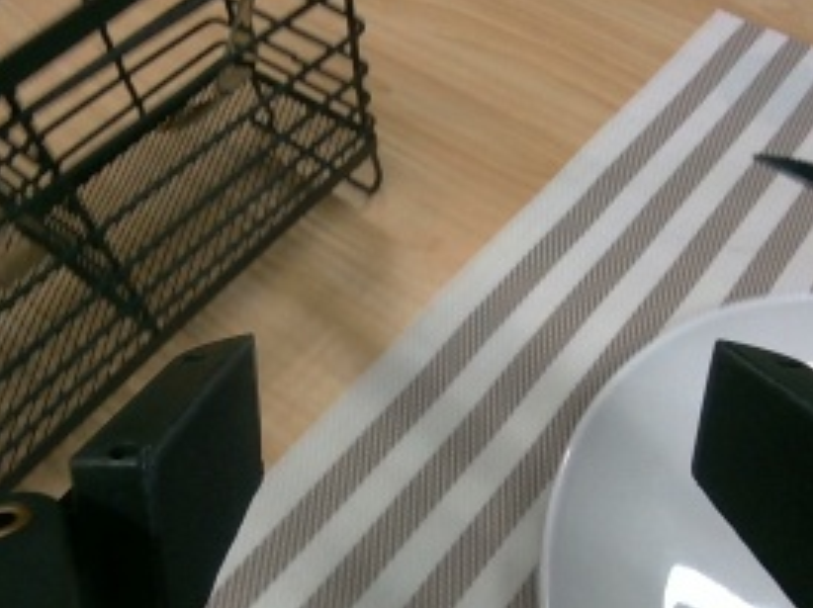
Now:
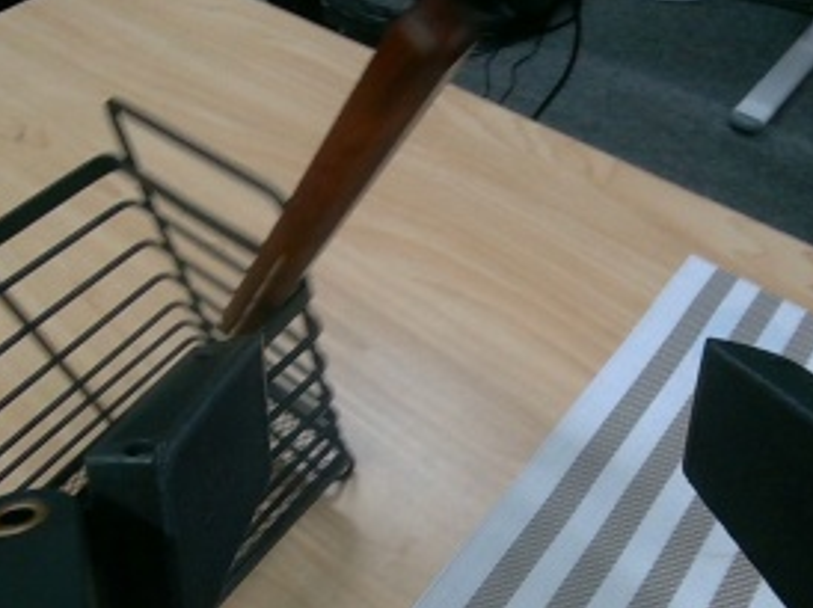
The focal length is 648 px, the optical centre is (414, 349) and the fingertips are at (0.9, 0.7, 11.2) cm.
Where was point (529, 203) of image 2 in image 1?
out of view
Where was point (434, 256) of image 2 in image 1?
[457, 17]
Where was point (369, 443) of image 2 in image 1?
[394, 166]
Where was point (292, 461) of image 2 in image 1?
[308, 168]
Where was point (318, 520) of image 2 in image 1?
[346, 227]
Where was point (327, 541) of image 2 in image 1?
[357, 243]
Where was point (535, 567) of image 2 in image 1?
[556, 265]
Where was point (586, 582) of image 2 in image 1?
[605, 280]
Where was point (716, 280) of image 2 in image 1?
[743, 31]
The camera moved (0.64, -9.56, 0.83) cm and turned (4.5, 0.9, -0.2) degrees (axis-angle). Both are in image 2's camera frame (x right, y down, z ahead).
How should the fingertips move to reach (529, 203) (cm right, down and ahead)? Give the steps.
Same point in image 1: out of view, so can't triangulate
Depth by eye ≈ 35.1 cm
Right of the camera = (x − centre x) × depth / focal length = (529 − 414) × 35.1 / 648 = 6.2 cm
Down from the camera = (y − centre y) × depth / focal length = (203 − 349) × 35.1 / 648 = -7.9 cm
From the fingertips = (right, down, depth) − fingertips = (6.2, -7.9, 35.1) − (0.9, 0.7, 11.2) = (5.3, -8.6, 23.9) cm
Is that point where the fingertips would close? no
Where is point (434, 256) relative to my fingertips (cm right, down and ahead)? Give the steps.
Same point in image 1: (457, 17)
Lens distortion: small
Corrected for the turn = (457, 17) rotated by (-4.5, -0.9, 0.2) degrees = (446, 79)
Shift in y = 79 − 256 = -177 px
Pixels from centre = 79 − 349 = -270 px
Depth = (focal length × move down − pixels from centre × move ahead) / shift = (648 × (-9.56) − (-270) × 0.83) / (-177) = (-6194.88 − (-224.1)) / (-177) = -5970.78 / (-177) = 33.7 cm
Right of the camera = (x − centre x) × depth / focal length = (434 − 414) × 33.7 / 648 = 1.0 cm
Down from the camera = (y − centre y) × depth / focal length = (256 − 349) × 33.7 / 648 = -4.8 cm
From the fingertips = (right, down, depth) − fingertips = (1.0, -4.8, 33.7) − (0.9, 0.7, 11.2) = (0.1, -5.5, 22.5) cm
Is that point where the fingertips would close? no
